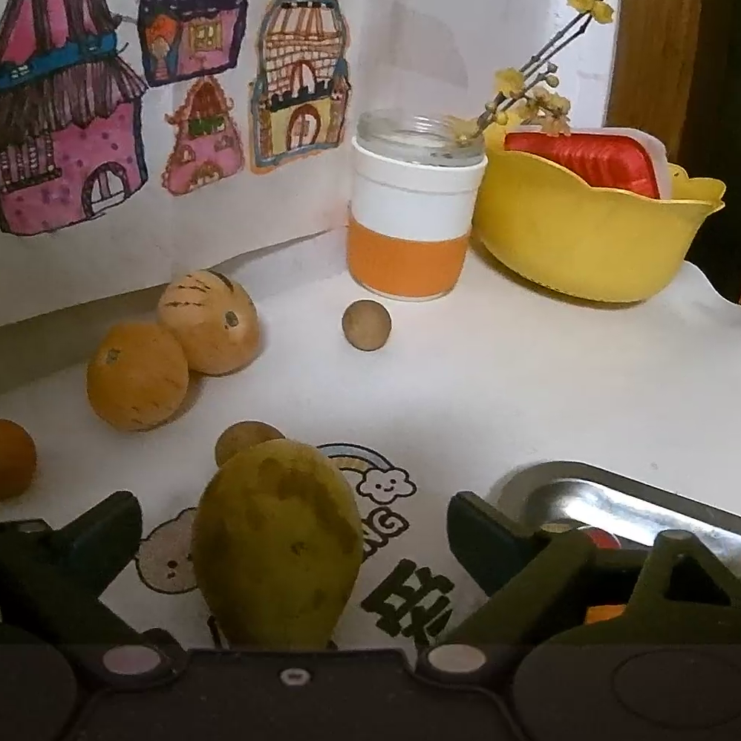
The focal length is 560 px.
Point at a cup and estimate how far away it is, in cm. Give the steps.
Pixel: (408, 226)
Edge pixels: (350, 196), (472, 218)
Apparent size = sqrt((472 - 350)**2 + (218 - 196)**2) = 124 px
True size ~ 7.6 cm
Depth = focal length * true size / apparent size = 560 * 7.6 / 124 = 34.3 cm
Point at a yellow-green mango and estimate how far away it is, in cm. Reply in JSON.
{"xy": [278, 546], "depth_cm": 14.2}
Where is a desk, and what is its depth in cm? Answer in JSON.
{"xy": [549, 390], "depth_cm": 27.8}
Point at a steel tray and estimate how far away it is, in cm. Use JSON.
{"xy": [632, 508], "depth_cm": 19.5}
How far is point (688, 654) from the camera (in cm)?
4.7
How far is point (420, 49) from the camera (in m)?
0.333
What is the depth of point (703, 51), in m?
0.345
